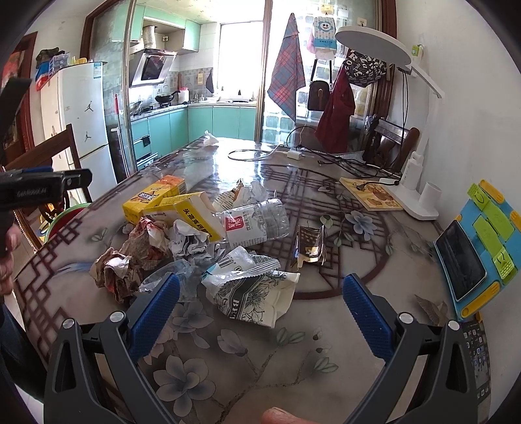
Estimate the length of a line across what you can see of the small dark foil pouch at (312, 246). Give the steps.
Actual size ≈ 4.5 cm
Endpoints: (294, 247), (325, 246)
Apparent size = √((325 - 294)² + (247 - 246)²) = 31 px
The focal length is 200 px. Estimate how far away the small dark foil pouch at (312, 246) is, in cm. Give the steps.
Depth = focal length · actual size / apparent size = 200 · 4.5 / 31 = 29.0 cm
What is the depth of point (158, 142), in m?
2.137
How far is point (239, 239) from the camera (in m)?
0.260
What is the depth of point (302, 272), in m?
0.264
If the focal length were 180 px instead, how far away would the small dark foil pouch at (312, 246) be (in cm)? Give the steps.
Depth = focal length · actual size / apparent size = 180 · 4.5 / 31 = 26.1 cm
